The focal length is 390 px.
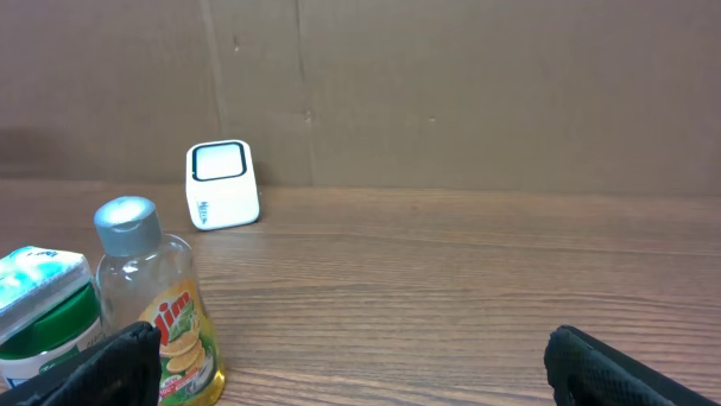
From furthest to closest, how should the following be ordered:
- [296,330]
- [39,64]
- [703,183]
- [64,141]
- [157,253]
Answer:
[64,141], [39,64], [703,183], [296,330], [157,253]

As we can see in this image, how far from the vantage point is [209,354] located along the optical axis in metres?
0.275

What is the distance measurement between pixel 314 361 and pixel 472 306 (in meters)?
0.160

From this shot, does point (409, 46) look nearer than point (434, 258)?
No

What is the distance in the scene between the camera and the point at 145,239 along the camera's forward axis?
0.727 feet

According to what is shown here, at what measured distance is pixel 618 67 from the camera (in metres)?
0.515

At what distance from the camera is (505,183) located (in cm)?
60.9

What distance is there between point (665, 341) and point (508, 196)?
29.9cm

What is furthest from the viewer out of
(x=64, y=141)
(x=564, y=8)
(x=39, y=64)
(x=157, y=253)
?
(x=64, y=141)

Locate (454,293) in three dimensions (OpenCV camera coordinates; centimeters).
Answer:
(9.6, 9.2, 39.1)

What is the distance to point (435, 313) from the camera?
0.367 meters

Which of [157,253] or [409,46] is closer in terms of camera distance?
[157,253]

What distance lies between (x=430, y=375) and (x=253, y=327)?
166 millimetres

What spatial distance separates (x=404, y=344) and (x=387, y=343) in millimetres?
14

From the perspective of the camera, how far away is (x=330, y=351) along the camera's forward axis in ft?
1.079

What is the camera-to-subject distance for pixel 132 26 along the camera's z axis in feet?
1.927

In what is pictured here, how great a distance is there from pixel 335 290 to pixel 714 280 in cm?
39.7

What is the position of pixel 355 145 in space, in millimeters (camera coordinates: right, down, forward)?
(-7, -92, 617)

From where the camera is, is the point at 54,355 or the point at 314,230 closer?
the point at 54,355

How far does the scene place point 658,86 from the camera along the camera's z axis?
517 mm

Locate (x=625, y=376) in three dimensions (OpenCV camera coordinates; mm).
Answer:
(49, 32, 70)

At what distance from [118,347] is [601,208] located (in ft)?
2.024

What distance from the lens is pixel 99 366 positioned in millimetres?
70
